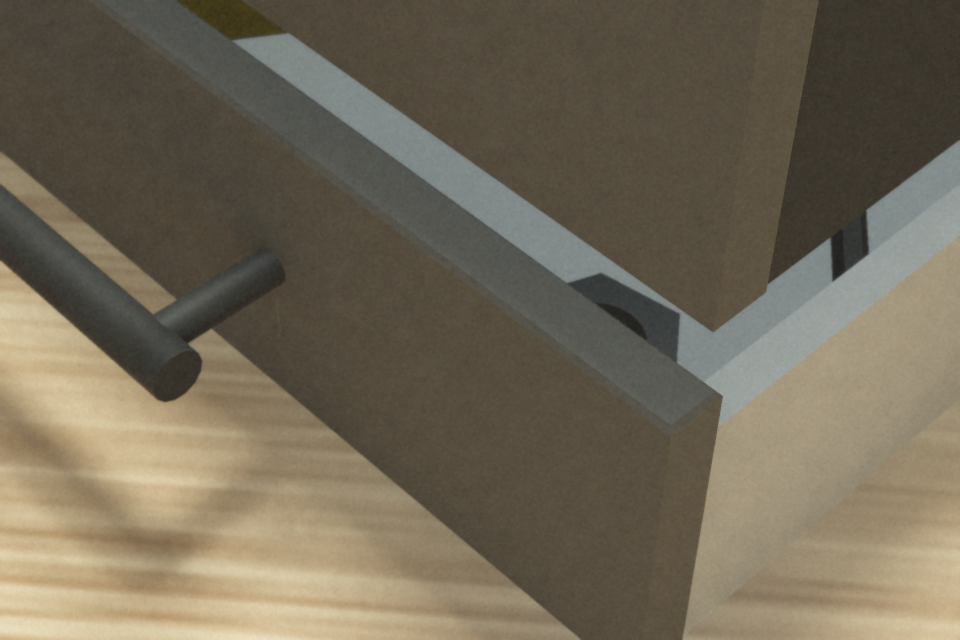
How much distance separates the camera from point 695,624, in cm? Return JSON.
=> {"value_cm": 35.8}
How much distance separates the camera from point 864,402, in cm? Return JSON.
=> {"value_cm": 35.8}
How much distance separates the camera from point 911,362, in cm? Return JSON.
=> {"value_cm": 36.4}
How much distance separates the camera from point 22,178, in cm? Return JSON.
=> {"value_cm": 45.6}
How much distance separates the camera from point 554,350, in cm? Return JSON.
=> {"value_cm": 31.0}
How much distance separates the camera from point 588,462, in cm? Return JSON.
=> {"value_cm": 31.9}
